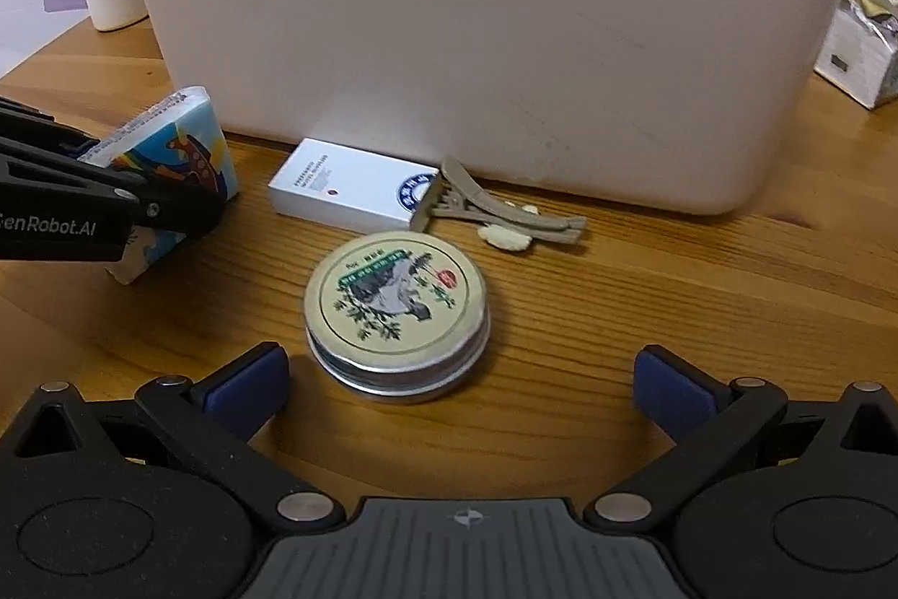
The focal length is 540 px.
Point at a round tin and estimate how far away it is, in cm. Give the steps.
Location: (398, 322)
Edge pixels: (305, 316), (489, 316)
Apparent size = 489 − 305 = 184 px
Actual size ≈ 5.1 cm
Depth = focal length × actual size / apparent size = 540 × 5.1 / 184 = 15.0 cm
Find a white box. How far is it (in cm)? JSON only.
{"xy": [337, 185], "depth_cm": 19.5}
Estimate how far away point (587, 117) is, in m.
0.174
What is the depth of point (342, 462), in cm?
13.4
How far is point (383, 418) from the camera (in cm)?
14.5
